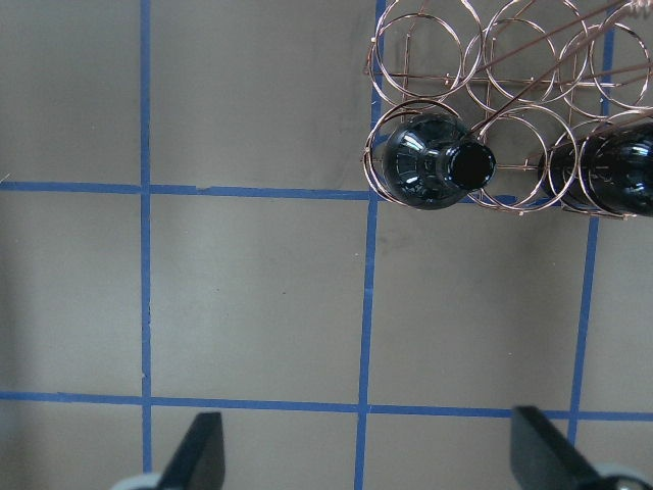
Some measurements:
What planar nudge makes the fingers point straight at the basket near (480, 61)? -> Right: 13.2 cm / up: 20.6 cm.
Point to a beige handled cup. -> Beige handled cup not found.
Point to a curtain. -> Not in frame.
